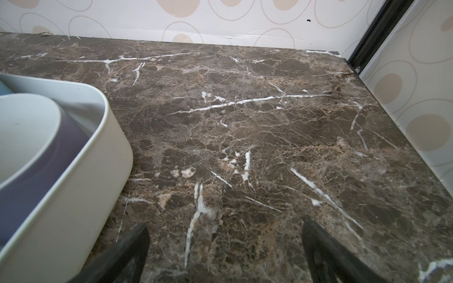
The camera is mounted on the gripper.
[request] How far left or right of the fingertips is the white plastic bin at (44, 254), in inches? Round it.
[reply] 4 in to the left
